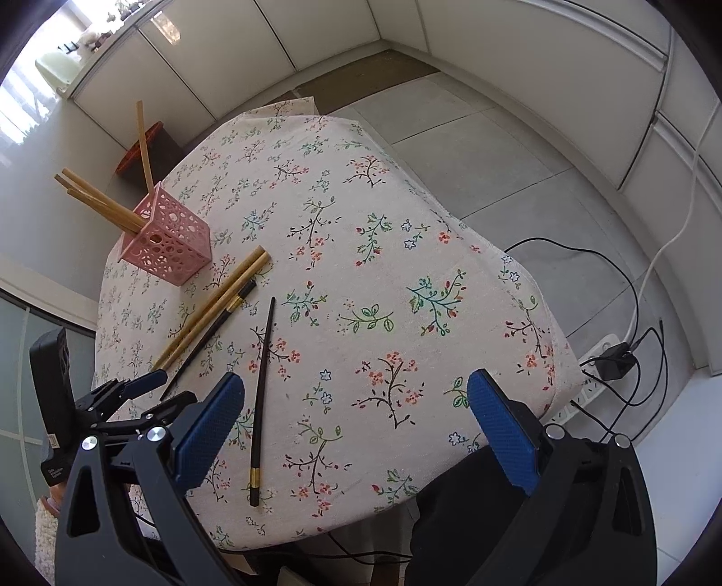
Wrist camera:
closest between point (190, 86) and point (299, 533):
point (299, 533)
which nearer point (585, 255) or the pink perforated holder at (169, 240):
the pink perforated holder at (169, 240)
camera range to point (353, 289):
23.2 centimetres
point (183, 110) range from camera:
79.5 centimetres
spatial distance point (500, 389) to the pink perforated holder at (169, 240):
32.0 centimetres
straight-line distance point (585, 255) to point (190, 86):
139.0 centimetres
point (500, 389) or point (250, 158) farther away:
point (250, 158)
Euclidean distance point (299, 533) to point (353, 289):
22.2 centimetres
